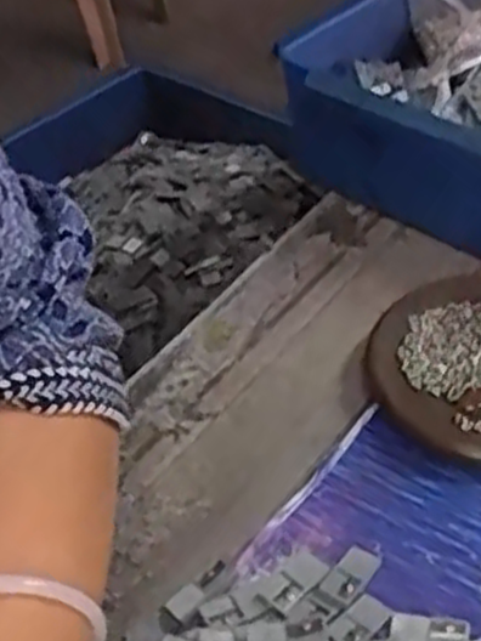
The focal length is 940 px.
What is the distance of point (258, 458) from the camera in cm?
40.4

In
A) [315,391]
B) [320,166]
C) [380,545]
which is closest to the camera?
[380,545]

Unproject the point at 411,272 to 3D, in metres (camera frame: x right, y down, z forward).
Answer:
(0.088, -0.024, 0.482)

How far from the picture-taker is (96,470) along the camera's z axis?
33.6 centimetres

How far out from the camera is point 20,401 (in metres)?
0.321

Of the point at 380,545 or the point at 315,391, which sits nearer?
the point at 380,545

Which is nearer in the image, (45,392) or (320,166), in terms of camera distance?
(45,392)

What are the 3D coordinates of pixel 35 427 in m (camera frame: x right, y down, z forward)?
(-0.069, 0.037, 0.322)

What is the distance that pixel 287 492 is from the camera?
1.262ft

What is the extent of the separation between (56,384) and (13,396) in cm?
1.6

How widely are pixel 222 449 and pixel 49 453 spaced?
0.104m

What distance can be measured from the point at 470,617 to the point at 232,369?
166 millimetres

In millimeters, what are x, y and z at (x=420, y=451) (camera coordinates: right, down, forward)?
(77, 56, 393)

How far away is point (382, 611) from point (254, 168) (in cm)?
50.9

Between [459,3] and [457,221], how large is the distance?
176mm

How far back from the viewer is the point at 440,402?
408 millimetres

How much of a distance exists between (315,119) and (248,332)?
0.125 meters

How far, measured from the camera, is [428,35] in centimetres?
57.8

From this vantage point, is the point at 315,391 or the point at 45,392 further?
the point at 315,391

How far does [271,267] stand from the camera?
499 mm

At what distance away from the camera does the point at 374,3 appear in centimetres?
56.7

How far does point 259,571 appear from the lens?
35.8 cm

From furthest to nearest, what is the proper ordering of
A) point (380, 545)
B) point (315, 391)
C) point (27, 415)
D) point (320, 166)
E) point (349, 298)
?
point (320, 166) > point (349, 298) > point (315, 391) > point (380, 545) > point (27, 415)
